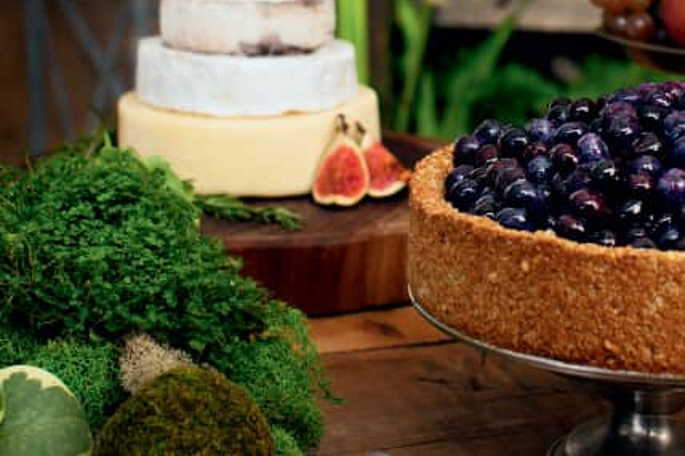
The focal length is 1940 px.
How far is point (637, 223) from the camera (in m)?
0.911
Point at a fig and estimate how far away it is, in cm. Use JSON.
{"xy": [341, 170], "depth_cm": 132.1}
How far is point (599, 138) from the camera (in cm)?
94.3
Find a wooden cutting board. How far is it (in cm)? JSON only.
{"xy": [332, 247], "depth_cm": 124.4}
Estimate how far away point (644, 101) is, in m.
0.972
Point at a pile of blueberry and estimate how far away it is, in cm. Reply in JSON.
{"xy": [669, 173], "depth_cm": 91.0}
